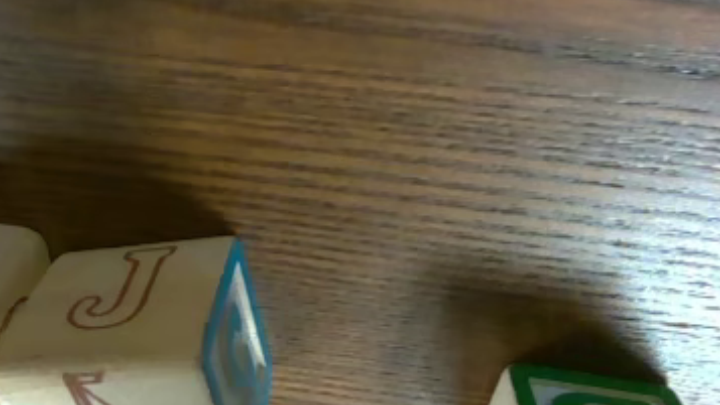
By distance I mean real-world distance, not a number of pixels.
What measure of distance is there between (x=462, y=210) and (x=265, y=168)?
30 millimetres

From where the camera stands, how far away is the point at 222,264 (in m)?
0.095

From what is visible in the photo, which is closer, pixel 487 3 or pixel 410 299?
pixel 487 3

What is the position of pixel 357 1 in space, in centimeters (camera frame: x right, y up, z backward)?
(-0.1, 2.6, -8.7)

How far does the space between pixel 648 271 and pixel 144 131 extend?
0.080m

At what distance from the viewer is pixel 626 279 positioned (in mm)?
106

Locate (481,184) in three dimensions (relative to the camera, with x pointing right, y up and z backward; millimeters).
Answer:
(17, 2, -100)

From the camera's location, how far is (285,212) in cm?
10.1

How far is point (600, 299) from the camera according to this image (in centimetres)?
10.8

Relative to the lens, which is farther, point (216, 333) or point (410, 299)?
point (410, 299)

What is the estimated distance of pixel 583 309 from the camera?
0.109 m

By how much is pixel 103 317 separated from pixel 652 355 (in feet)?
0.291

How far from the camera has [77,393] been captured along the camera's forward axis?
7.9cm

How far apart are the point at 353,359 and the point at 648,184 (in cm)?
5.4

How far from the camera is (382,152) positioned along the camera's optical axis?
0.097 m

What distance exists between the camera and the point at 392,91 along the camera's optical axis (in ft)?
0.303

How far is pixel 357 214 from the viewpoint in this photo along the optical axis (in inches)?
4.01

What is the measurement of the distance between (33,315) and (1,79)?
35mm

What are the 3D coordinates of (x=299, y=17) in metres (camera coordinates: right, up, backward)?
(-0.008, 0.024, -0.088)

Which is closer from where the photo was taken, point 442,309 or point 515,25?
point 515,25
